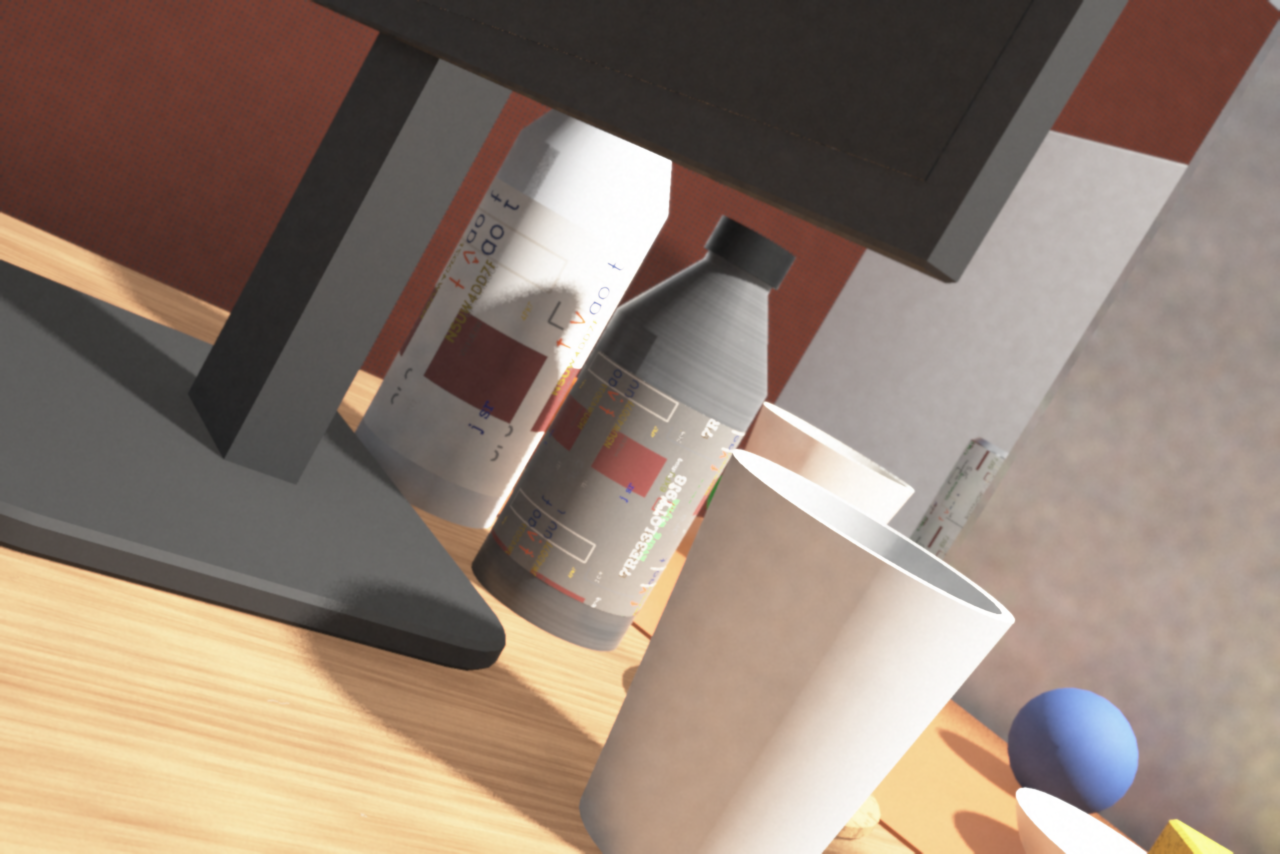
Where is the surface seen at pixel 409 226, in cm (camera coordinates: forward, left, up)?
(38.5, 7.0, 6.1)

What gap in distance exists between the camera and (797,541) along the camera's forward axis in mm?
278

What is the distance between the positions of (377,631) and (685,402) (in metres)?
0.136

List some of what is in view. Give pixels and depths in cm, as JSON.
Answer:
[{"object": "ball", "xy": [1073, 749], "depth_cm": 55.4}]

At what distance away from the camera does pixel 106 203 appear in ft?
10.128

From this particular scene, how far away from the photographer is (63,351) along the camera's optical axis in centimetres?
39.9

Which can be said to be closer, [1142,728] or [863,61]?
[863,61]

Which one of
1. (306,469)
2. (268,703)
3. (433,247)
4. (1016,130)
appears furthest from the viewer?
(433,247)

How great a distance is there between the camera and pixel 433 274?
3.378m

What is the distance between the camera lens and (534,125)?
1.601ft

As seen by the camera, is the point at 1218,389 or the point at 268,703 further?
the point at 1218,389

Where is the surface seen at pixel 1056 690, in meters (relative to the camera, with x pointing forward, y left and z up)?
(0.581, -0.192, -0.121)

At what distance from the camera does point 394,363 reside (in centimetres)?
50.3

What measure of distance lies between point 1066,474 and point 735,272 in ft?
1.099

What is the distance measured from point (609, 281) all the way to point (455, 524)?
0.370 feet

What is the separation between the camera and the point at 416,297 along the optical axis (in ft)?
11.097

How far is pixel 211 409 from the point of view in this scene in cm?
40.7

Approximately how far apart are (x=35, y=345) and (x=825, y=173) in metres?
0.282
